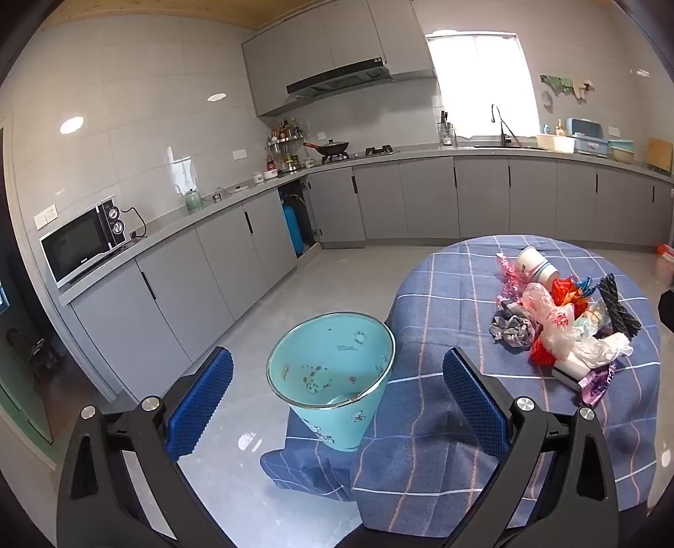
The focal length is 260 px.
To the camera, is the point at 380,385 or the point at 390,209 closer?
the point at 380,385

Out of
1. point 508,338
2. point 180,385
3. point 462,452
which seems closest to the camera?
point 180,385

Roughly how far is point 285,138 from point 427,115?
1457 mm

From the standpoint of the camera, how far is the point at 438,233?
1.983 m

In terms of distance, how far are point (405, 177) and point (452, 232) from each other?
58.3 cm

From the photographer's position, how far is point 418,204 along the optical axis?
1.930m

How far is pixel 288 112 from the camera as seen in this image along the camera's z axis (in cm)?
244.9

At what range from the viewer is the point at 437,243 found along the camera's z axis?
2028 millimetres

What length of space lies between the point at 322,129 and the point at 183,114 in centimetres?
143.7

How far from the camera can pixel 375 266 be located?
1.986 metres

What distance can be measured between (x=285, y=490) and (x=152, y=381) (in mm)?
834

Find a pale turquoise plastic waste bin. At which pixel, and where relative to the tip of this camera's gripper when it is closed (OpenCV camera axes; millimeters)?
[333, 367], offset (-9, 165, 422)

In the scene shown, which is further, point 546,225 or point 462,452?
point 546,225

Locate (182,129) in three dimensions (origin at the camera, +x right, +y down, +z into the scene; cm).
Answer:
(-123.4, -117.3, 154.5)

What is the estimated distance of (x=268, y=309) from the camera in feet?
5.735

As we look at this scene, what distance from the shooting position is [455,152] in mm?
1597

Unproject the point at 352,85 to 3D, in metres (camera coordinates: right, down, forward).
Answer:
(0.149, -1.894, 2.061)

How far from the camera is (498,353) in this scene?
0.310 m
